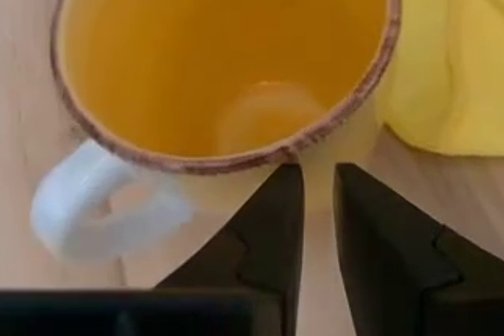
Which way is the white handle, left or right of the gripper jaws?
left
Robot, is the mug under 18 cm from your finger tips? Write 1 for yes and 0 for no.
1
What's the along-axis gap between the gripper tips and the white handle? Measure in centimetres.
It's 1.6 cm.
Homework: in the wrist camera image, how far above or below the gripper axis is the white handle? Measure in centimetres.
1.1 cm down.
